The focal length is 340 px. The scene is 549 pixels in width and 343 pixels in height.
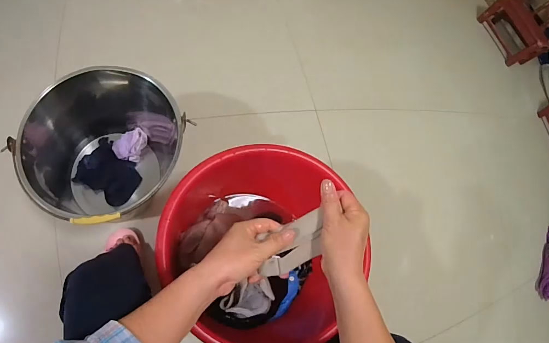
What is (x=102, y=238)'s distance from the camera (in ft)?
2.462

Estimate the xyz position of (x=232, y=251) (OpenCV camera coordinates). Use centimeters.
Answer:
(-4.8, 9.3, 38.5)

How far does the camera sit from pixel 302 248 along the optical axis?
41.4cm

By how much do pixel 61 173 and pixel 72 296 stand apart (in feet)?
1.668

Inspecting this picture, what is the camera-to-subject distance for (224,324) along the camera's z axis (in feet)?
2.020

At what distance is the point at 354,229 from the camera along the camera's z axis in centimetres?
39.1

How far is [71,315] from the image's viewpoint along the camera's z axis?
1.057ft

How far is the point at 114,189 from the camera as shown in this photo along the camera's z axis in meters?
0.787

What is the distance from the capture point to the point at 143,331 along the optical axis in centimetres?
30.2

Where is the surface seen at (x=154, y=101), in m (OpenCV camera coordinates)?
(-0.233, -0.142, 0.628)

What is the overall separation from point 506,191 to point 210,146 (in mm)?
1407

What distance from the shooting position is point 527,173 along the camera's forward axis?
1.495m

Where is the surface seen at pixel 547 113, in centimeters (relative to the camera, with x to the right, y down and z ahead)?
(183.3, -45.7, 168.9)

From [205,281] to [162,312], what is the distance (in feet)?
0.199

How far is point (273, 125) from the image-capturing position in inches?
40.28
